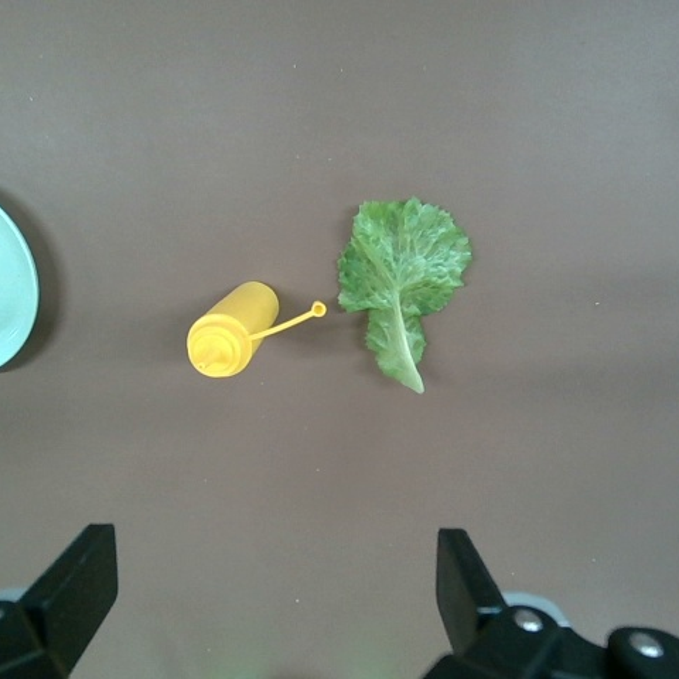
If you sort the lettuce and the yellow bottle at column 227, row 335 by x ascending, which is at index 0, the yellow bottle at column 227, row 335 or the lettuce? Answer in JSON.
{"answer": "the yellow bottle"}
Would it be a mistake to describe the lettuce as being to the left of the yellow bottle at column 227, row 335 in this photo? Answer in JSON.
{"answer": "yes"}
